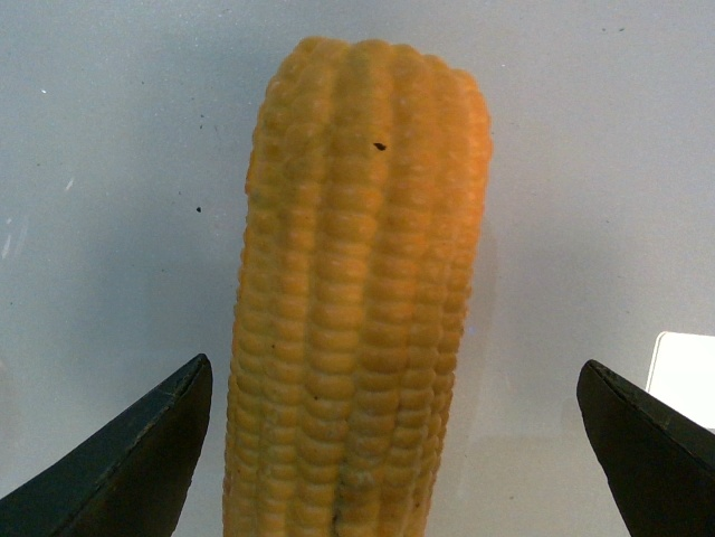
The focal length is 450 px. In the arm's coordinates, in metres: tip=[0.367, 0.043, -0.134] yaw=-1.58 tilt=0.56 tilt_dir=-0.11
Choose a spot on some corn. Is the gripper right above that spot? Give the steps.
Corn: pixel (365, 181)
Going straight down, the gripper lands at: (392, 373)
Gap right in the image ≈ -0.008 m
Gap up in the image ≈ 0.037 m
Image right, in the arm's axes = (cos(yaw), sin(yaw)) = (cos(-1.58), sin(-1.58)) = (-0.009, -1.000)
Image up, in the arm's axes = (-sin(yaw), cos(yaw)) = (1.000, -0.009)
Move = gap right × image right + gap up × image up = -0.008 × (-0.009, -1.000) + 0.037 × (1.000, -0.009) = (0.037, 0.008) m
Target = tip + move = (0.367, 0.043) + (0.037, 0.008) = (0.404, 0.051) m
Distance to move = √(0.037² + 0.008²) = 0.038 m
Lined up (within 0.02 m)? 0.038 ≥ 0.02, so no
